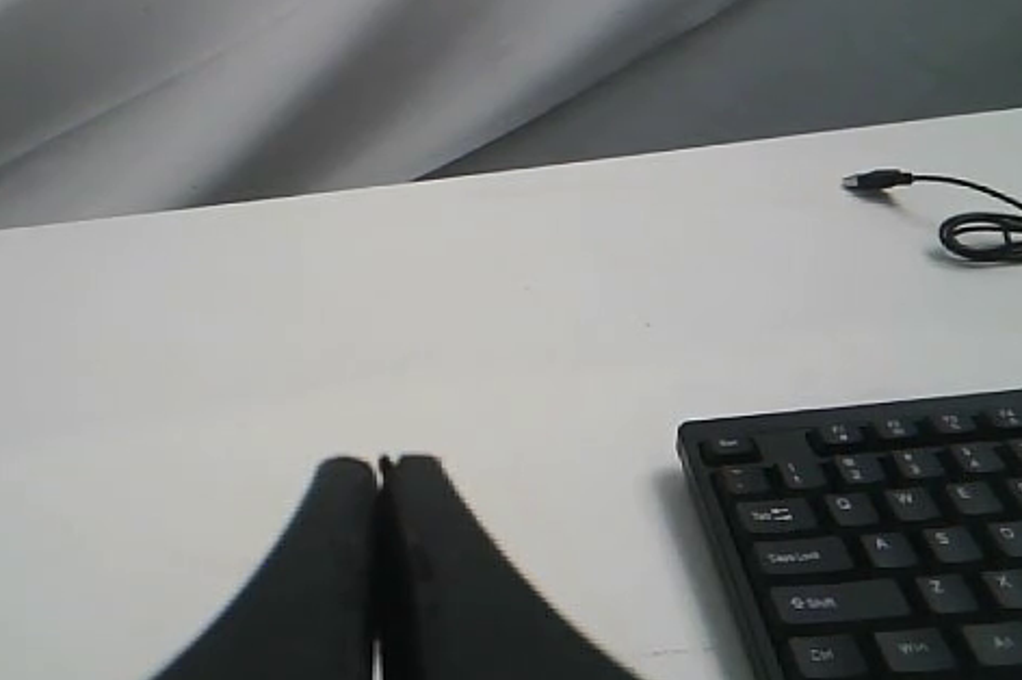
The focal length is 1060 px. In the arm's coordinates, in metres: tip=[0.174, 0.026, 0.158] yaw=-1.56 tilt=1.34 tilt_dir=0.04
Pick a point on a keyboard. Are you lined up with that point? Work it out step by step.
Keyboard: pixel (912, 559)
Going straight down, the gripper lands: below the image
Offset right in the image ≈ 0.138 m
Offset up in the image ≈ 0.140 m
Image right, in the arm's axes = (cos(yaw), sin(yaw)) = (cos(-1.56), sin(-1.56)) = (0.011, -1.000)
Image up, in the arm's axes = (-sin(yaw), cos(yaw)) = (1.000, 0.011)
Move = offset right × image right + offset up × image up = 0.138 × (0.011, -1.000) + 0.140 × (1.000, 0.011) = (0.142, -0.136) m
Goal = tip + move = (0.174, 0.026) + (0.142, -0.136) = (0.316, -0.110) m
Distance to move = √(0.142² + (-0.136)²) = 0.197 m
Lined up (within 0.02 m)? 0.197 ≥ 0.02, so no
